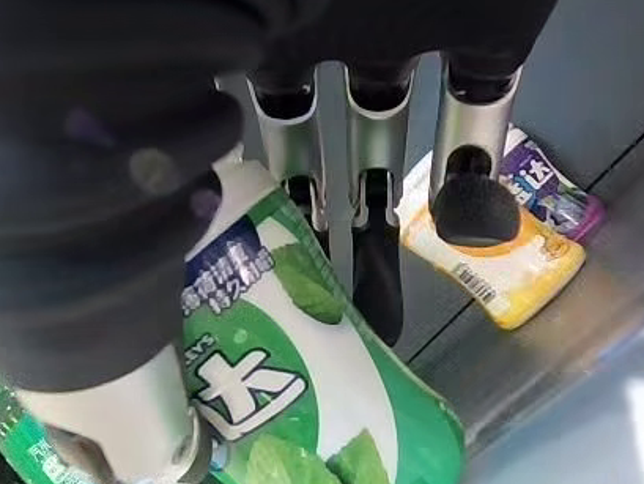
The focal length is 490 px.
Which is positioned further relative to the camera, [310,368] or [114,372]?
[310,368]

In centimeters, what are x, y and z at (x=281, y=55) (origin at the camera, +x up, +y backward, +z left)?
(2.8, -7.6, 0.6)

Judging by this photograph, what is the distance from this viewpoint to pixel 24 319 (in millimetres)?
63

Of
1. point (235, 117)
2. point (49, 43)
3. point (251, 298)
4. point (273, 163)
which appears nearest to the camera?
point (49, 43)

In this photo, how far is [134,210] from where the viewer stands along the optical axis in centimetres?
6.3

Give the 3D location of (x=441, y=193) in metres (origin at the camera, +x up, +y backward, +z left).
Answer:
(0.013, -0.138, -0.033)

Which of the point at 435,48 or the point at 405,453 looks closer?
the point at 435,48

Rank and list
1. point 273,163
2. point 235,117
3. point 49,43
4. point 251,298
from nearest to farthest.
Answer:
point 49,43
point 235,117
point 251,298
point 273,163

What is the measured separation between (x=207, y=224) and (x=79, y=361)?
1.07 inches

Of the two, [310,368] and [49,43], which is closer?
[49,43]

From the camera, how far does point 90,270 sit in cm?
6.3

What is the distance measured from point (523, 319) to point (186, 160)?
22.9 centimetres

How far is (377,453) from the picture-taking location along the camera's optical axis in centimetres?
12.3

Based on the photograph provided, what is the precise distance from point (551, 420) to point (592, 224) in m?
0.18

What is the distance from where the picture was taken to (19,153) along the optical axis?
5.1cm

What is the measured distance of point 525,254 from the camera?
0.25 m

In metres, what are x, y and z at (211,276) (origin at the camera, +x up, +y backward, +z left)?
(-0.008, -0.115, 0.026)

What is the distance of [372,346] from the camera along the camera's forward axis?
0.13 meters

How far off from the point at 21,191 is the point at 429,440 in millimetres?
112

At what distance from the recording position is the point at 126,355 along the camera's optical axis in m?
0.08

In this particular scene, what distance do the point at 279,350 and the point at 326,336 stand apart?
1.3cm

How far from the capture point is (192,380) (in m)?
0.12

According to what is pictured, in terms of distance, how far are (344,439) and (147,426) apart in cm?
5.1
